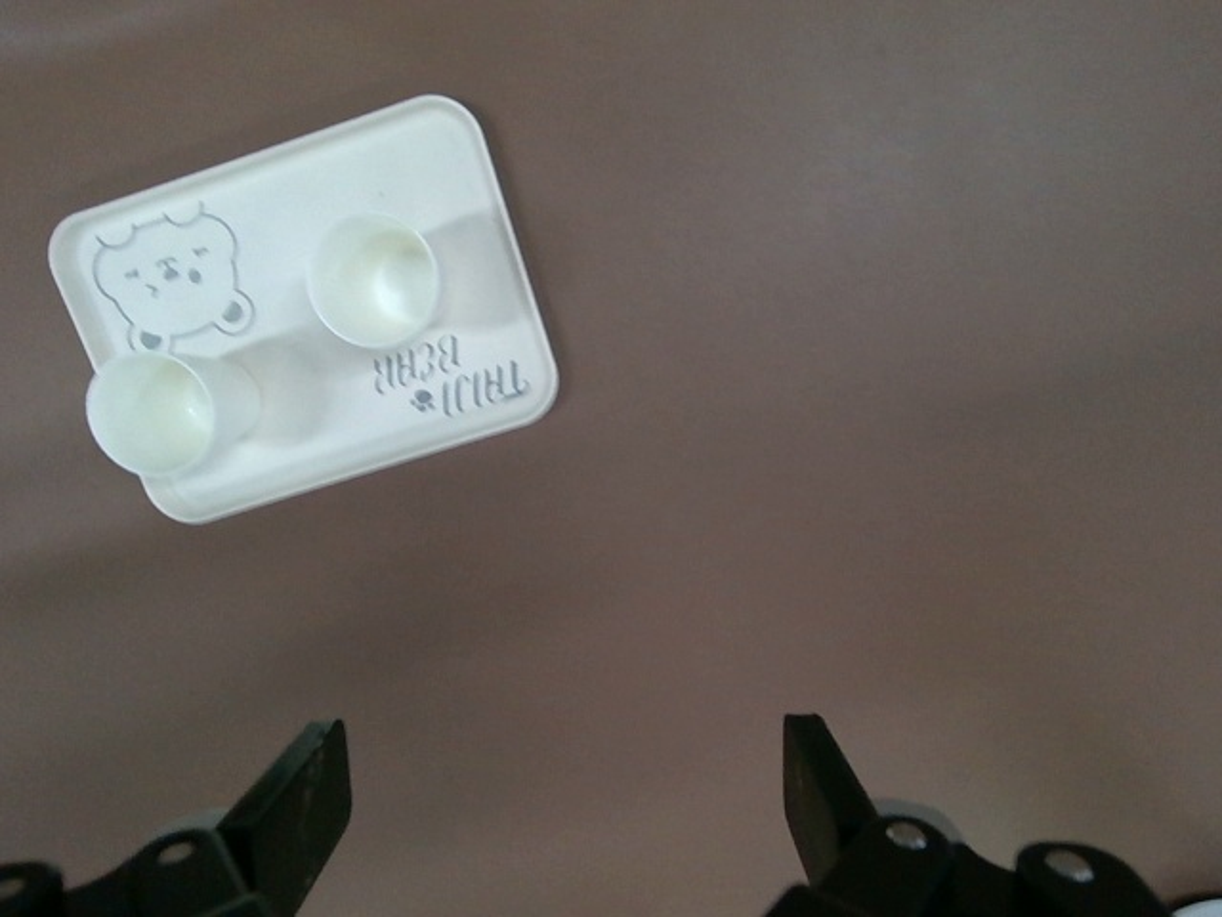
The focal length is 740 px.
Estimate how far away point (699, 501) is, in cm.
52.7
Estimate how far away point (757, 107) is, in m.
0.477
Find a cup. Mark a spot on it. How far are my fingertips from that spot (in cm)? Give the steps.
Where the fingertips would meet: pixel (566, 730), depth ≈ 16.4 cm
Cup: pixel (163, 411), depth ≈ 46.2 cm
Ahead = object depth − fingertip depth = 46.2 − 16.4 = 29.8 cm
Right of the fingertips ≈ -27.5 cm
Down from the fingertips ≈ -9.1 cm
Total distance = √(ahead² + right² + down²) = √(29.8² + (-27.5)² + (-9.1)²) = 41.6 cm
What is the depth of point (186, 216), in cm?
49.6
